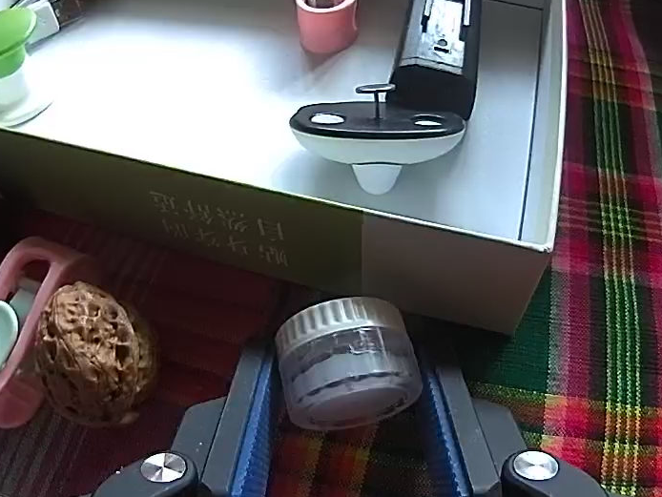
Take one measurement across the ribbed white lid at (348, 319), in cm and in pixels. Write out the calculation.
True size ≈ 2.4 cm
Edge pixels: (276, 332), (398, 311)
Apparent size = √((398 - 276)² + (332 - 311)²) = 124 px
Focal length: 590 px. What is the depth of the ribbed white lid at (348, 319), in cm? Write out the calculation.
Distance = focal length × true size / apparent size = 590 × 2.4 / 124 = 11.4 cm
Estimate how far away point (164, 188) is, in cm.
12.5
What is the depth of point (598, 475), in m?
0.110
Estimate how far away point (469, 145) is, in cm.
17.0
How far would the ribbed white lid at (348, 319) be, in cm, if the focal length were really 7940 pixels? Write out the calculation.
Distance = focal length × true size / apparent size = 7940 × 2.4 / 124 = 153.7 cm
